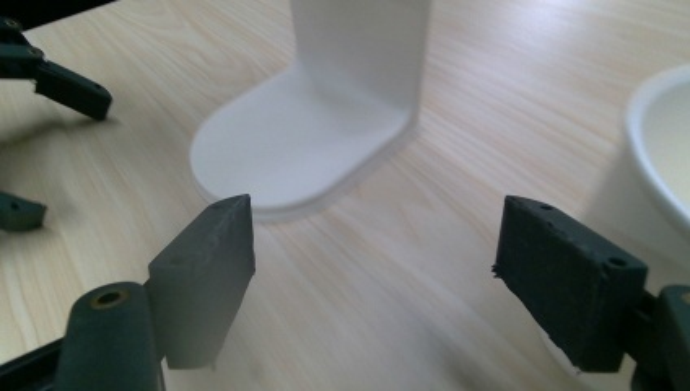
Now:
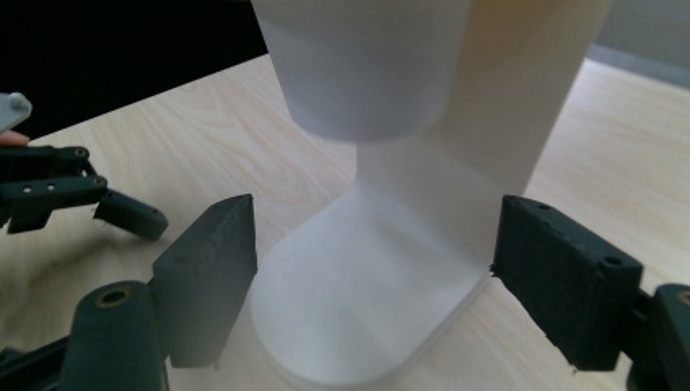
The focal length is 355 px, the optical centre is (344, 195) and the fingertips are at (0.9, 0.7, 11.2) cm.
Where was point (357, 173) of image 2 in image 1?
[296, 47]
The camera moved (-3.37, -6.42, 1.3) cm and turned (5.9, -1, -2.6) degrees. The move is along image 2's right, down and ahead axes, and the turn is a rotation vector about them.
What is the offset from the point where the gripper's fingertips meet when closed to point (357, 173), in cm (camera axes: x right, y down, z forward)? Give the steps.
In image 1: (296, 47)
Lens distortion: small
Corrected for the turn = (296, 47) rotated by (-5.9, 1, 2.6) degrees = (310, 87)
Parallax in y = 87 - 173 = -86 px
Pixels from centre = 87 - 195 = -108 px
Depth = (focal length * move down - pixels from centre * move ahead) / parallax = (355 * (-6.42) - (-108) * 1.3) / (-86) = (-2279.1 - (-140.4)) / (-86) = -2138.7 / (-86) = 24.9 cm
Right of the camera = (x - centre x) * depth / focal length = (357 - 344) * 24.9 / 355 = 0.9 cm
Down from the camera = (y - centre y) * depth / focal length = (173 - 195) * 24.9 / 355 = -1.5 cm
Offset = (right, down, depth) - fingertips = (0.9, -1.5, 24.9) - (0.9, 0.7, 11.2) = (0.0, -2.2, 13.7) cm
Between the fingers? no
